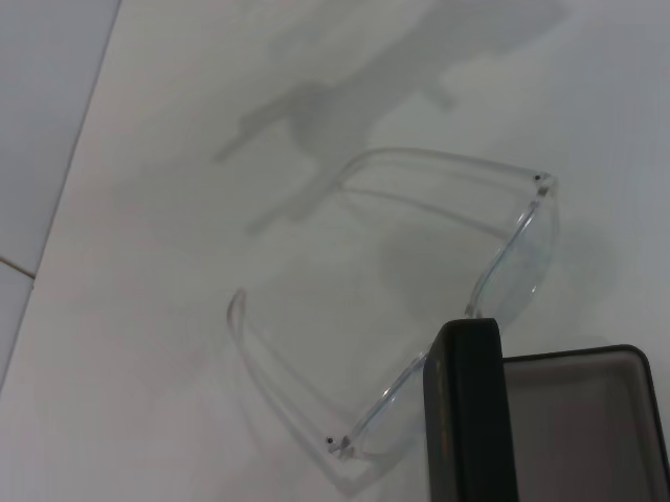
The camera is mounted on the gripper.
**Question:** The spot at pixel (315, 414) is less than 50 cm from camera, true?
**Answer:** Yes

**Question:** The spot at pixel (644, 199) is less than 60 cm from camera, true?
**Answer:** Yes

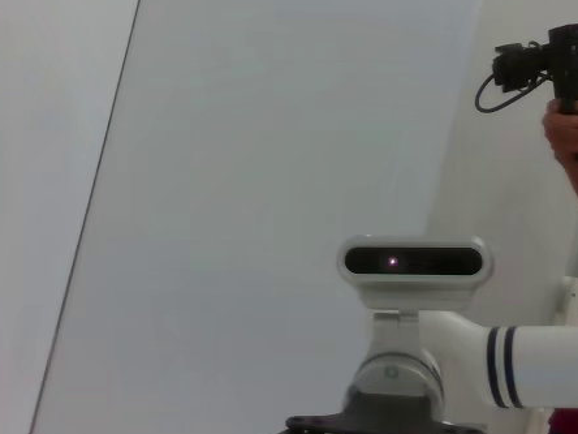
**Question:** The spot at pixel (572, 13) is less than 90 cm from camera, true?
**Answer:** No

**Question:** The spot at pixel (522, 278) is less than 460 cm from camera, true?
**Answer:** Yes

